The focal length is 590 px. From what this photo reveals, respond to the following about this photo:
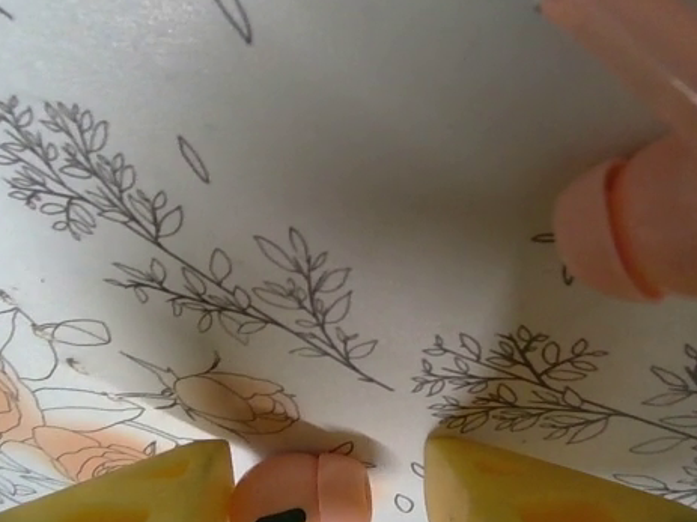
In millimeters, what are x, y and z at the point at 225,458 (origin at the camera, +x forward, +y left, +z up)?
(87, 18, -29)

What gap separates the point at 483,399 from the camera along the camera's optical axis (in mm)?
82

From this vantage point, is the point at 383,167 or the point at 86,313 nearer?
the point at 383,167

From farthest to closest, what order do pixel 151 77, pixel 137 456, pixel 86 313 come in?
1. pixel 137 456
2. pixel 86 313
3. pixel 151 77

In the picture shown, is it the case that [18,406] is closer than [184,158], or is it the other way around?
[184,158]

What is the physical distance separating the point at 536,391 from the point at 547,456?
0.054 ft

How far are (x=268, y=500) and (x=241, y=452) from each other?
12 mm

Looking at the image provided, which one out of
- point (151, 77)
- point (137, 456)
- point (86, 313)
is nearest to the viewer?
point (151, 77)

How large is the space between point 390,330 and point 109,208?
0.037 meters

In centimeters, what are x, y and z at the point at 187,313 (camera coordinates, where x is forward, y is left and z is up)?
(7.7, 2.1, -0.7)

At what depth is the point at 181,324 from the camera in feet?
0.258

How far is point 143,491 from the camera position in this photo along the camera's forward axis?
7.4 cm

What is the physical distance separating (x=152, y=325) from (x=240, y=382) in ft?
0.051

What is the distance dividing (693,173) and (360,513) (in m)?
0.071

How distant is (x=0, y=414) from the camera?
0.334 feet

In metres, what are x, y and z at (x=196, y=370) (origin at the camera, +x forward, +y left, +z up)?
(0.086, 0.022, -0.016)

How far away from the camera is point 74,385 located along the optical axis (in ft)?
0.303

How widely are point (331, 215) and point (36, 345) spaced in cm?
5.3

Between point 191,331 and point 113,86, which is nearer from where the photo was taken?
point 113,86

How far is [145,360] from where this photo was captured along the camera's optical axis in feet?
0.280

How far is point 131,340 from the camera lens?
0.083 meters

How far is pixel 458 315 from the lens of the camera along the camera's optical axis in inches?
2.81

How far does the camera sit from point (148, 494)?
0.239ft
